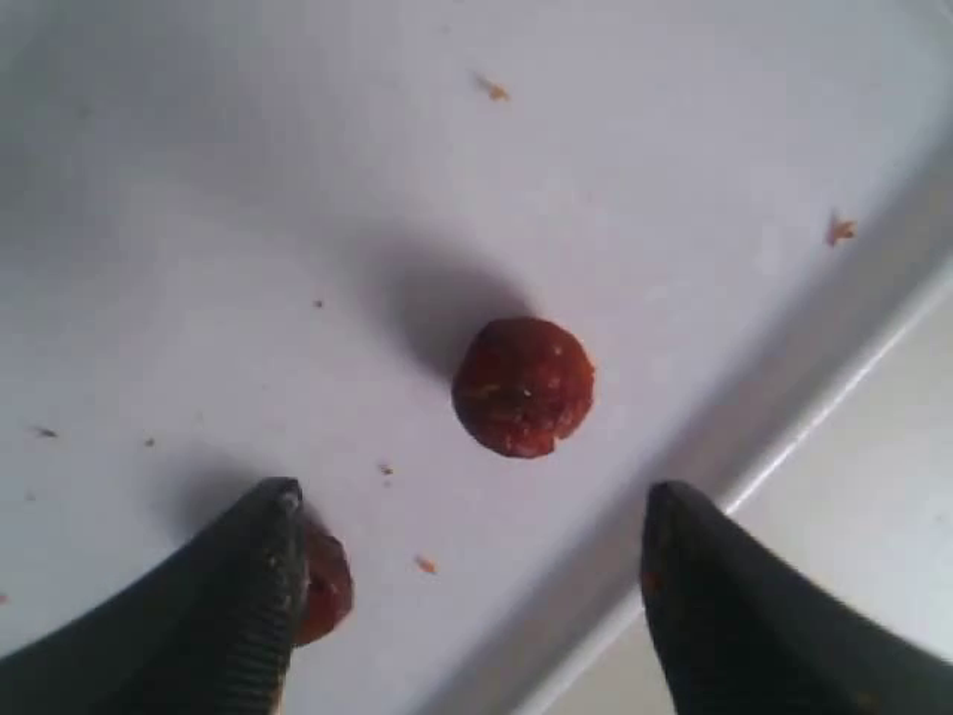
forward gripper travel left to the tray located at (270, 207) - 5 cm
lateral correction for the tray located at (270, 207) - Left
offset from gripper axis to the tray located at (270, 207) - 4 cm to the left; 4 cm up
